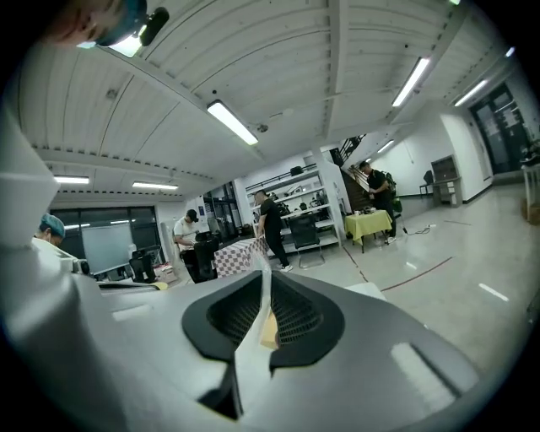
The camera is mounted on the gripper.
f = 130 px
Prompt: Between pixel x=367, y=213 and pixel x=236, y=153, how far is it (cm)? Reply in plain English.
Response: The distance from pixel x=236, y=153 to pixel x=367, y=213 is 338.8cm.

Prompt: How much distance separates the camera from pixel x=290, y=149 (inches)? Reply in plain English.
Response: The range from the camera to pixel x=290, y=149 is 139.6in.

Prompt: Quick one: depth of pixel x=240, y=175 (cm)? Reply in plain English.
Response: In this image, the depth of pixel x=240, y=175 is roughly 418.9cm.

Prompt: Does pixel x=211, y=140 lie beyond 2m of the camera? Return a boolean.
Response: true

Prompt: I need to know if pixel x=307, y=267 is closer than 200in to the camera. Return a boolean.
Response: true

